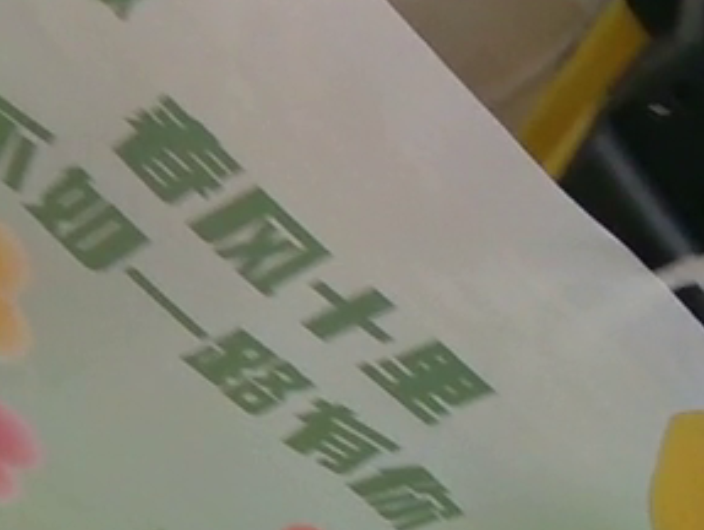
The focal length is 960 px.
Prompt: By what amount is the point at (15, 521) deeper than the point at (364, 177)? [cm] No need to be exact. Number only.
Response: 9

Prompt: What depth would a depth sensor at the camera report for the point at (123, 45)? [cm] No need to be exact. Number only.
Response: 16

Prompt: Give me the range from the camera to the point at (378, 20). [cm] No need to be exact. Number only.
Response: 15

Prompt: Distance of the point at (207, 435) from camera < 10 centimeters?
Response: no

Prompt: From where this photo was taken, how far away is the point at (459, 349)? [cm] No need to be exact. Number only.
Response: 19

